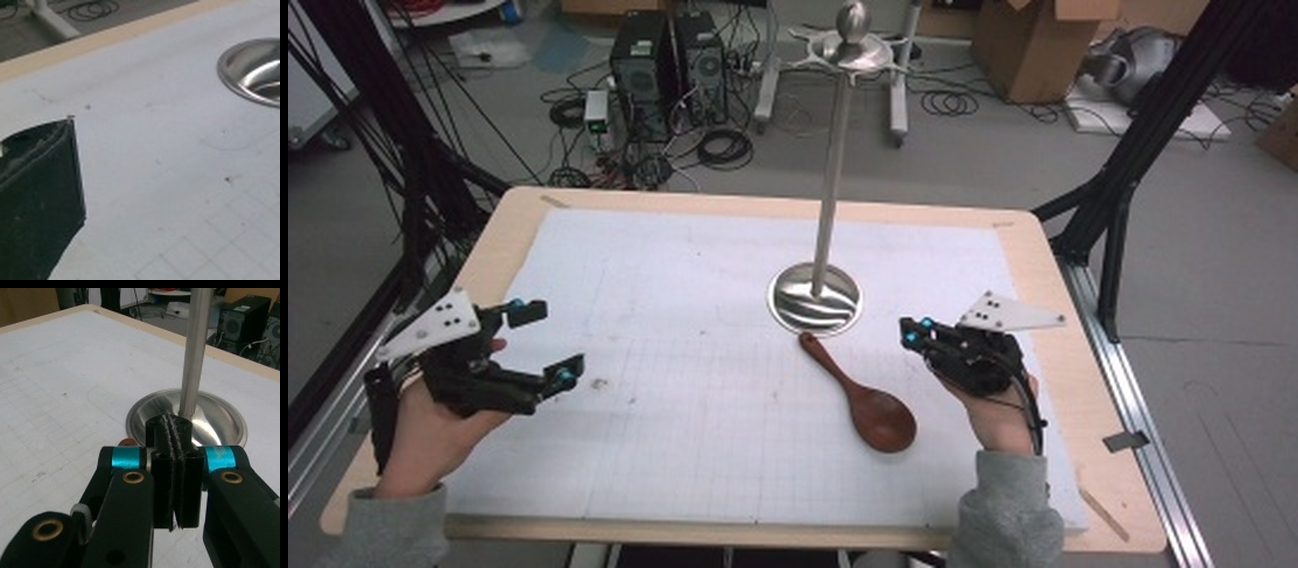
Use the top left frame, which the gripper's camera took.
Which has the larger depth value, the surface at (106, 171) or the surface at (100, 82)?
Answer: Between the surface at (106, 171) and the surface at (100, 82), the more distant from the lens is the surface at (100, 82).
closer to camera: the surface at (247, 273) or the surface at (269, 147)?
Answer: Measured from the camera, the closer of the surface at (247, 273) and the surface at (269, 147) is the surface at (247, 273).
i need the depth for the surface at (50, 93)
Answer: From where the picture was taken, the surface at (50, 93) is about 17.2 inches away.
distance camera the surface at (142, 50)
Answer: Relative to the camera, the surface at (142, 50) sits at a depth of 19.6 inches.
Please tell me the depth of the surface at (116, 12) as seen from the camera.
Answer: From the viewpoint of this photo, the surface at (116, 12) is 85.8 inches away.
